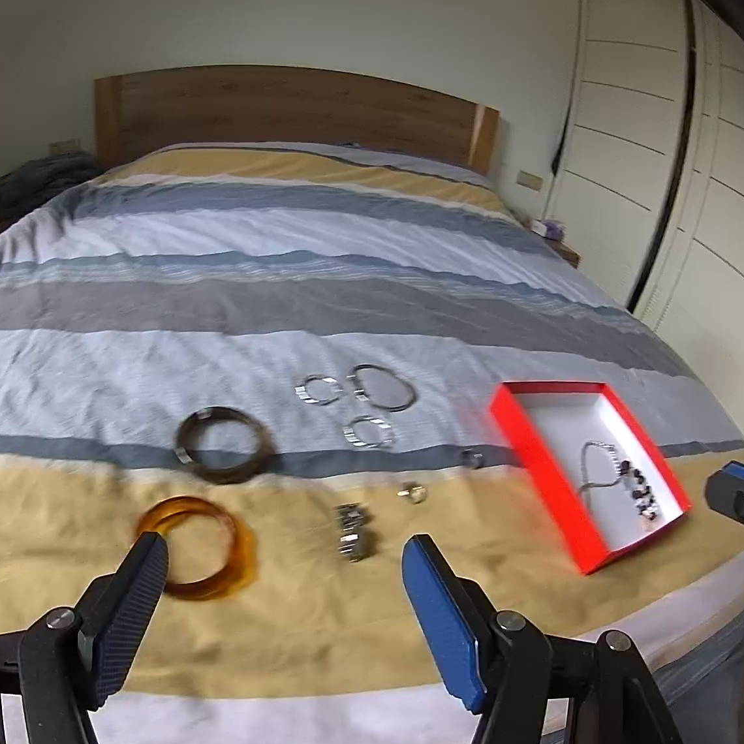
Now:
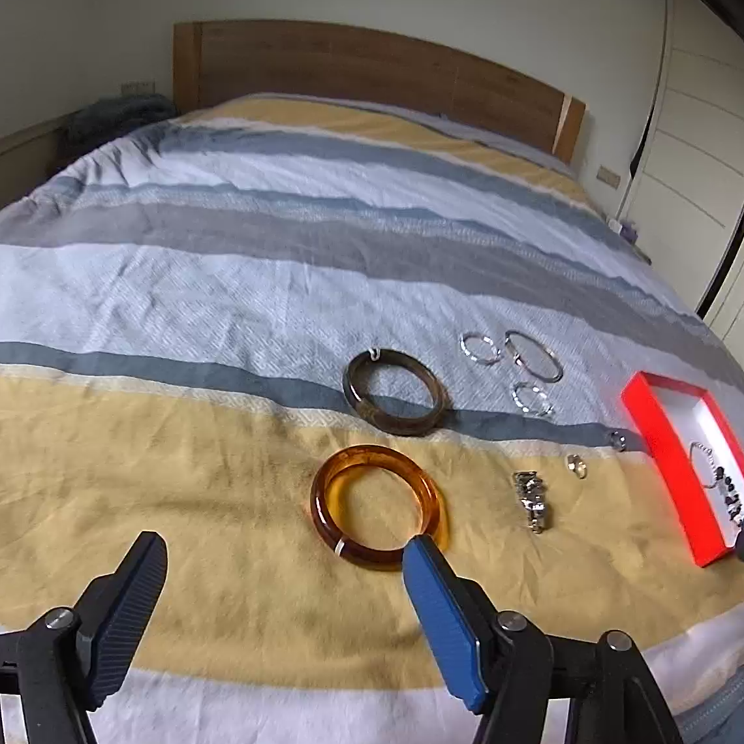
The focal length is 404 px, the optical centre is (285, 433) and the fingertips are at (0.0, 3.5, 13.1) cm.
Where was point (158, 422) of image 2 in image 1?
[27, 490]
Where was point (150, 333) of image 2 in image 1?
[29, 414]
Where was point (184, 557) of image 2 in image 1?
[39, 591]
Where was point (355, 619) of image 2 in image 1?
[157, 639]
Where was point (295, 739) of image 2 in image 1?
[118, 730]
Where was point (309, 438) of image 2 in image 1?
[138, 494]
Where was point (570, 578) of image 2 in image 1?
[382, 603]
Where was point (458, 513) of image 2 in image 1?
[263, 550]
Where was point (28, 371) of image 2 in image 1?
out of view
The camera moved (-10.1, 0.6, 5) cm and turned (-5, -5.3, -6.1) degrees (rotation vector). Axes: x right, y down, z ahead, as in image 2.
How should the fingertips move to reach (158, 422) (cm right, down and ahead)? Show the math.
In image 1: (27, 490)
Lens distortion: too large to triangulate
Depth ≈ 23.7 cm
Right of the camera ≈ -7.8 cm
Down from the camera ≈ -0.7 cm
Offset = (right, down, depth) - fingertips = (-7.8, -0.7, 23.7) - (0.0, 3.5, 13.1) = (-7.8, -4.2, 10.6) cm
Between the fingers? no
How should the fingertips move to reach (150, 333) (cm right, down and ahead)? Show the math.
In image 1: (29, 414)
Lens distortion: too large to triangulate
Depth ≈ 28.9 cm
Right of the camera ≈ -10.3 cm
Down from the camera ≈ -7.7 cm
Offset = (right, down, depth) - fingertips = (-10.3, -7.7, 28.9) - (0.0, 3.5, 13.1) = (-10.3, -11.2, 15.8) cm
Between the fingers? no
